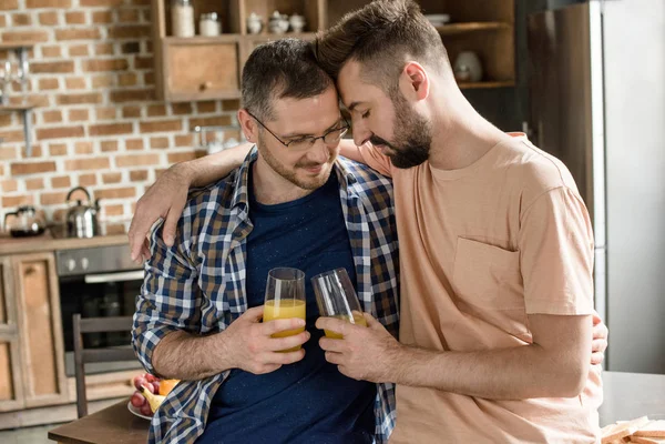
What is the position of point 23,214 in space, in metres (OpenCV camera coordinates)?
(-1.58, -0.04, 4.56)

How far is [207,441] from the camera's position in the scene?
2.11 m

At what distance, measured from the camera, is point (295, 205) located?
7.22ft

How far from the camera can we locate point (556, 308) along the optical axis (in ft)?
5.61

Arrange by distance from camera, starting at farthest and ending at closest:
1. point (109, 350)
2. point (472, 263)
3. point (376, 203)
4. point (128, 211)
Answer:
point (128, 211) > point (109, 350) > point (376, 203) > point (472, 263)

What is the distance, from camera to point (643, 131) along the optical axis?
4.14 meters

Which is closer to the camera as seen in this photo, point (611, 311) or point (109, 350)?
point (109, 350)

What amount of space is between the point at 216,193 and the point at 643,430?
1133 mm

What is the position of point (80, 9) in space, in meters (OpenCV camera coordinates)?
(-1.35, -1.14, 4.77)

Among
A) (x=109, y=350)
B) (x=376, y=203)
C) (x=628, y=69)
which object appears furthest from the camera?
(x=628, y=69)

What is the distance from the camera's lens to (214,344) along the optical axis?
2.01m

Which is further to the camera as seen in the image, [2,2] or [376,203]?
[2,2]

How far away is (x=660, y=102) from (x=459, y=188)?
2.59 m

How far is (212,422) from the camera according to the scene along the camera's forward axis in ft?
6.97

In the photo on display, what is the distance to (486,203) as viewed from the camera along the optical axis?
72.7 inches

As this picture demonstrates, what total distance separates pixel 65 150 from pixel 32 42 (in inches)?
23.6

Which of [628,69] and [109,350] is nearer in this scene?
[109,350]

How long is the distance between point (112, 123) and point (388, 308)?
315 centimetres

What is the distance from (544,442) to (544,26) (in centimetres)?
300

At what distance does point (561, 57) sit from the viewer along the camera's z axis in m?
4.27

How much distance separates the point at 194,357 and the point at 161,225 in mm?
338

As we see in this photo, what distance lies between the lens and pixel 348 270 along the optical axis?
7.02ft

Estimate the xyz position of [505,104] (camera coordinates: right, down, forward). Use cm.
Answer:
(101, -68, 518)
